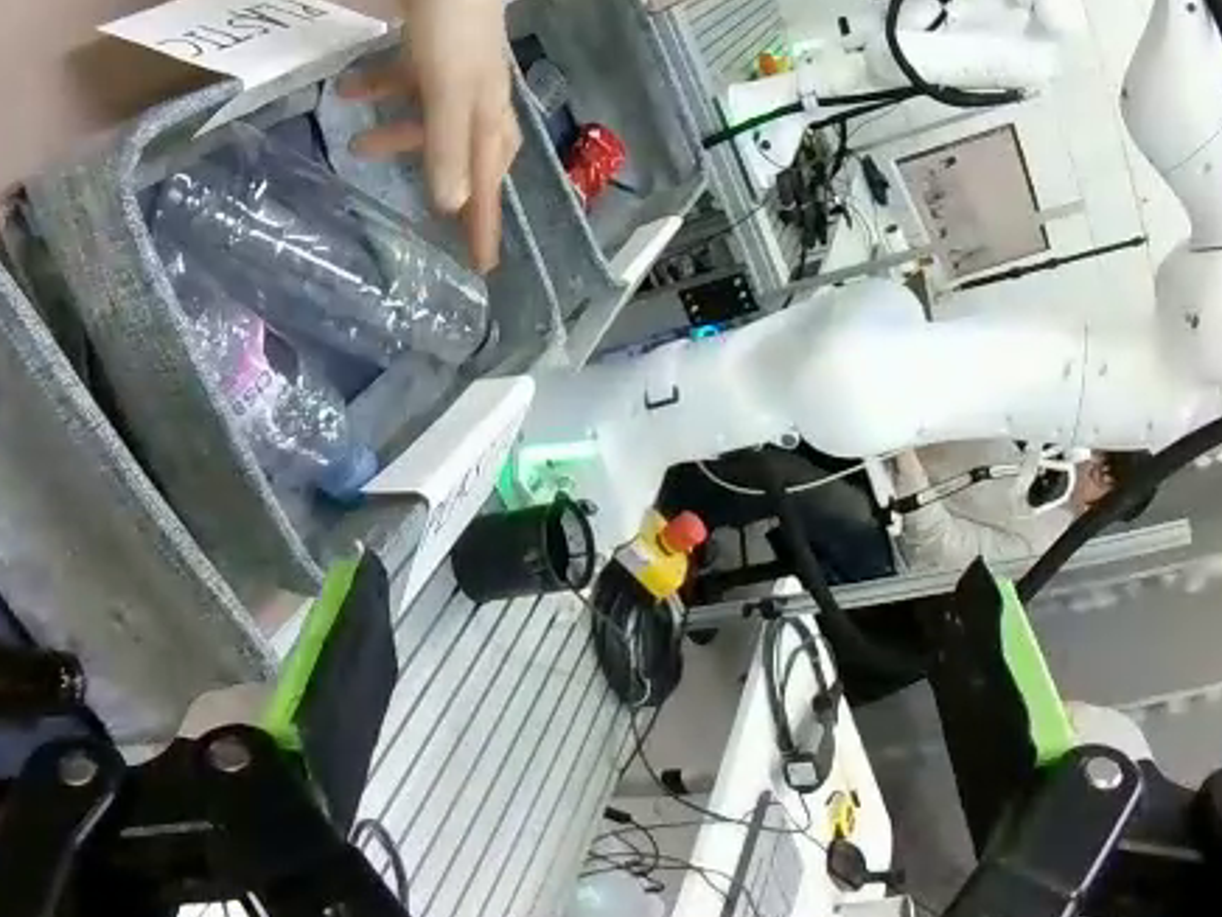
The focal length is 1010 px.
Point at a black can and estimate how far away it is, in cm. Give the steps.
Location: (525, 553)
Edge pixels: (517, 511), (528, 592)
Span in the image = √((528 − 517)² + (592 − 511)²) = 82 px
Physical span ≈ 7.1 cm
Depth = focal length × physical span ÷ span in the image = 1010 × 7.1 ÷ 82 = 87.5 cm
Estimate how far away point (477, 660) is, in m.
0.841
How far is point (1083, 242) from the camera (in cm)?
312.4
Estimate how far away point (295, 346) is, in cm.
53.7
